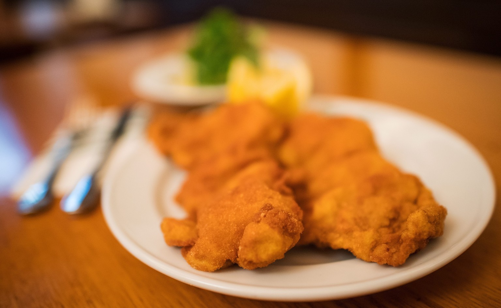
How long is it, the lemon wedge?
Around 7.3 centimeters, longest side.
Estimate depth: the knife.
About 40.1 centimeters.
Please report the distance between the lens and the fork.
45.1 centimeters or so.
